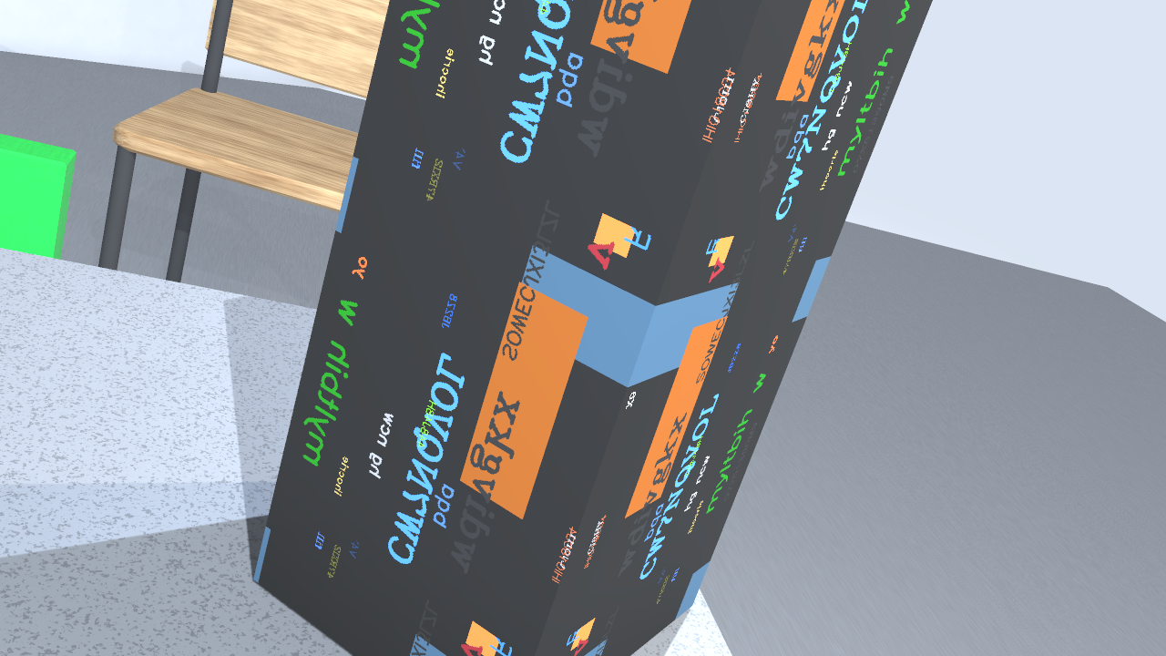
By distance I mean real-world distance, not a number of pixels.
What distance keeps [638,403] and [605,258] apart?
0.095ft

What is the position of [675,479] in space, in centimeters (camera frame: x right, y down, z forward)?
(2.0, 3.4, 25.3)

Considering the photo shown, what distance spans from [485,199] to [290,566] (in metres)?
0.102

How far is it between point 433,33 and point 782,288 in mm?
96

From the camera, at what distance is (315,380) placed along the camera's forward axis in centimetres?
24.7

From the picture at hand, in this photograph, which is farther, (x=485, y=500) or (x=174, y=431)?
(x=174, y=431)

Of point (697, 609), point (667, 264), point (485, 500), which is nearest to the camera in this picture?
point (667, 264)

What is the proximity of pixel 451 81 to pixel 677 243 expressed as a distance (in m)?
0.056

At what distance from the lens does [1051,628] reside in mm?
2152

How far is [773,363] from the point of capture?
277 mm

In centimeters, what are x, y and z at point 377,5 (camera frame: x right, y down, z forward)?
(-36.7, -57.6, 204.0)

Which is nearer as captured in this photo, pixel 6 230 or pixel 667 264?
pixel 667 264

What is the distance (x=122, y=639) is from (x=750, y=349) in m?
0.148

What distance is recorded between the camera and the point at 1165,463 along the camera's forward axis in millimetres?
3311

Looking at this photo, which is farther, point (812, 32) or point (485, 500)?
point (485, 500)

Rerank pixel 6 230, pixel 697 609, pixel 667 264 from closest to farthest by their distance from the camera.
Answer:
1. pixel 667 264
2. pixel 697 609
3. pixel 6 230

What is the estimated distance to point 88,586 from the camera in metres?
0.249

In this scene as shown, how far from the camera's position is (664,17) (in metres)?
0.192

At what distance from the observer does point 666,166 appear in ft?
0.641

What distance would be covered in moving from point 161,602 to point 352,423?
0.060m

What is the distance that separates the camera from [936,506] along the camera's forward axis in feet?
8.279

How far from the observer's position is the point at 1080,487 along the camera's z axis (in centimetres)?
290.7

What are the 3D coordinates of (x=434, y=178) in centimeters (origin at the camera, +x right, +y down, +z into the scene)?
(-2.9, -2.9, 22.2)
